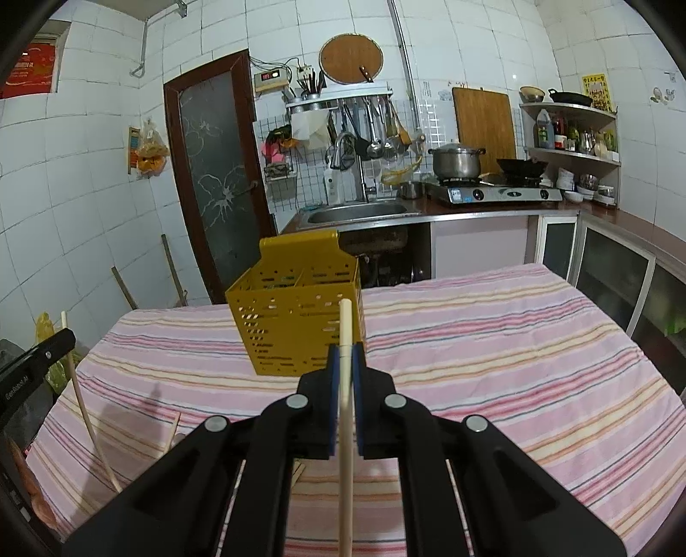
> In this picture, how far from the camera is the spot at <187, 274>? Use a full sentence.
Along the camera's viewing axis, the spot at <187, 274> is 173.1 cm out.
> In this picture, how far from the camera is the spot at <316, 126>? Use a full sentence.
Along the camera's viewing axis, the spot at <316, 126> is 120.5 cm out.
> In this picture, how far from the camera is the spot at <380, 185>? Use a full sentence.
Along the camera's viewing axis, the spot at <380, 185> is 143.0 cm out.
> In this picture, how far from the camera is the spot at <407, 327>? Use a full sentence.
Along the camera's viewing axis, the spot at <407, 327> is 37.6 cm out.
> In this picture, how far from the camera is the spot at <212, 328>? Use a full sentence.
Along the camera's viewing axis, the spot at <212, 328> is 44.5 cm out.
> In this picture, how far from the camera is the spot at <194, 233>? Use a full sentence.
Along the camera's viewing axis, the spot at <194, 233> is 160.9 cm out.
